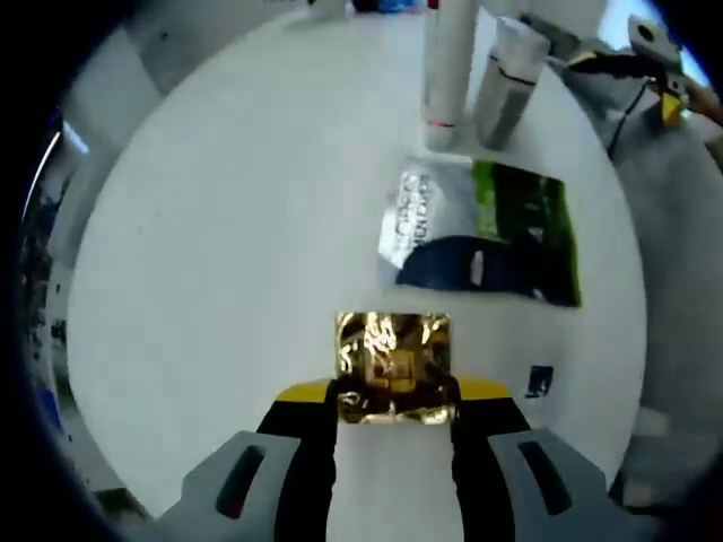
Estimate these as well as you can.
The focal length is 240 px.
**Question:** Say which is nearer to the lens: pixel (225, 108) or pixel (298, 281). Answer in a sentence.
**Answer:** Pixel (298, 281) is closer to the camera.

**Question:** Figure out whether pixel (453, 236) or pixel (237, 102) is nearer the camera. Answer in a sentence.
**Answer:** That's pixel (453, 236).

**Question:** what's the gap in depth from pixel (381, 469) to pixel (384, 130)
Tell me briefly.
**Answer:** Estimated 7.4 cm.

**Question:** From the camera, how far is pixel (267, 289)? Answer in a sentence.
**Answer:** That's 15.6 cm.

**Question:** what's the real distance pixel (384, 130) to pixel (225, 108)
Tell me briefly.
**Answer:** Looks like 28.4 cm.

**Question:** Tell me how far it is between pixel (267, 289) and pixel (453, 236). Answer in a sentence.
**Answer:** The distance is about 13.4 cm.

**Question:** What is the distance between pixel (237, 102) and pixel (381, 469), measured point to point? Tell me briefly.
**Answer:** roughly 47.2 cm

